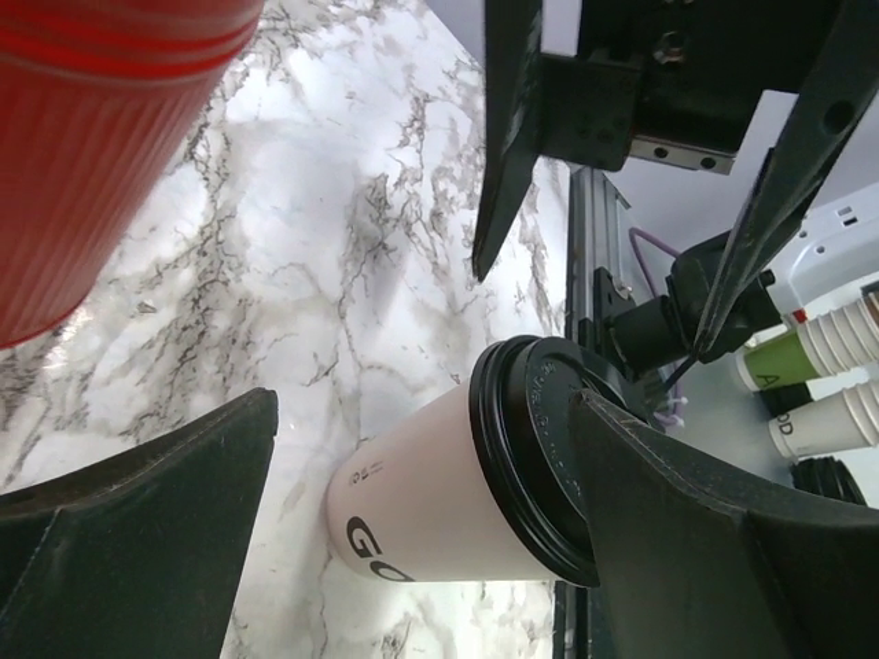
**Question:** Which way should I jog the tool to line it up with the red cup, left or right?
**Answer:** left

**Question:** Tell me how far into the scene the red cup sits, measured from the camera. Answer in cm.
**Answer:** 10

